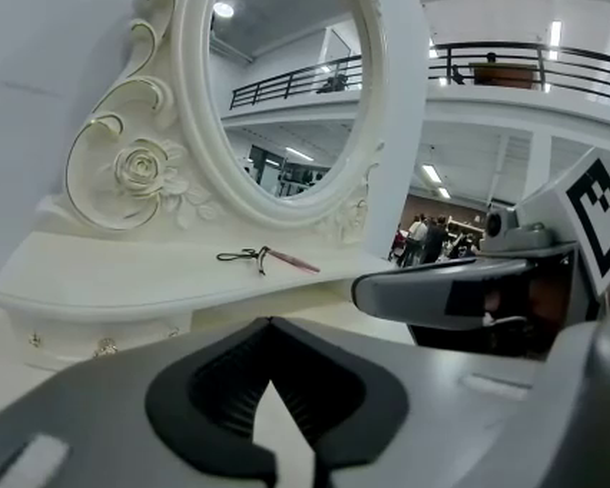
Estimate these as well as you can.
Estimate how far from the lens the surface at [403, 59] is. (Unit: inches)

23.1

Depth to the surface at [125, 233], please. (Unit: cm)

20.9

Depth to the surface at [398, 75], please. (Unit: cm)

58.0

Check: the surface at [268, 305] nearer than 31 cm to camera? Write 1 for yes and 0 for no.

0

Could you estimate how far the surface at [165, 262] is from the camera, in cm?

21.6

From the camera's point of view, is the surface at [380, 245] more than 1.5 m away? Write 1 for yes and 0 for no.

0

